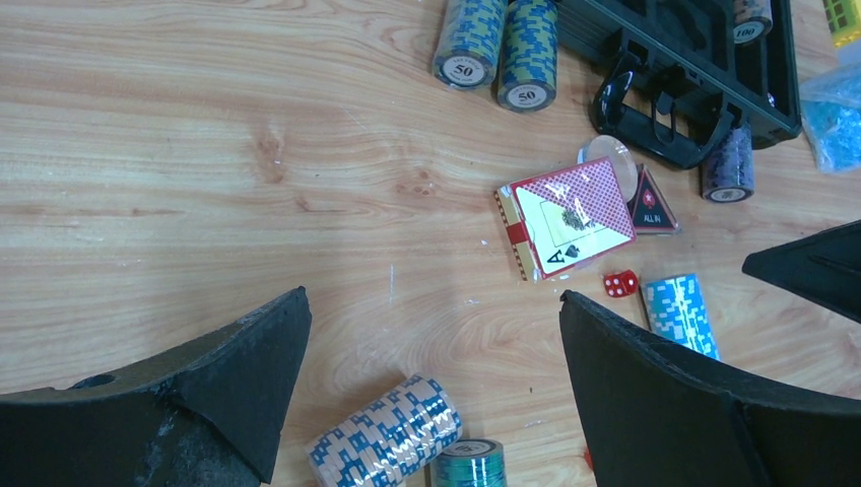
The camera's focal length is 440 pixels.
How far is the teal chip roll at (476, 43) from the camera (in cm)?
27.7
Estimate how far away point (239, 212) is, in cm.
22.3
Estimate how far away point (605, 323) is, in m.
0.112
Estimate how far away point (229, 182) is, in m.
0.223
